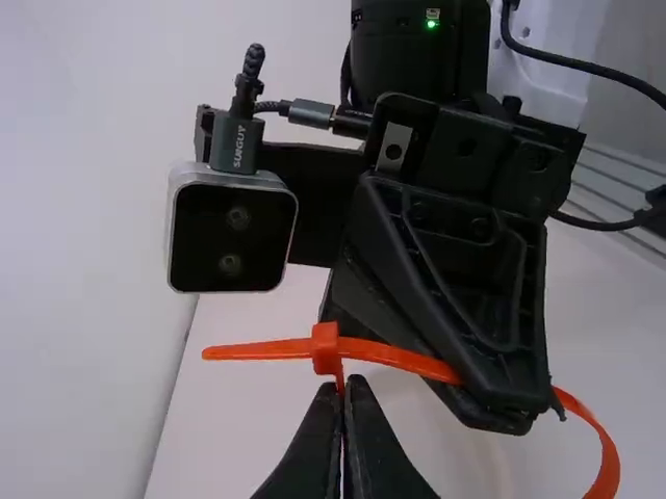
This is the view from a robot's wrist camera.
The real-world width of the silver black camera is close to 1.7 inches.
